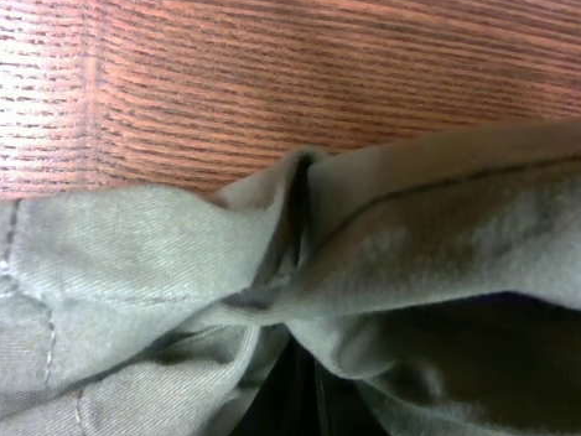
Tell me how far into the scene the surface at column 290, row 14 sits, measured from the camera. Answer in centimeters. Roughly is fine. 9
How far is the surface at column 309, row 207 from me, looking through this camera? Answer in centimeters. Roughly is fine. 9
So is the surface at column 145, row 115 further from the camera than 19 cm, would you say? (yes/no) No
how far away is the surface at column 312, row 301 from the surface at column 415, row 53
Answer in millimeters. 65
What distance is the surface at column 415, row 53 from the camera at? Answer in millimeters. 96
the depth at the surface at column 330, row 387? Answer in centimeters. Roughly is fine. 7
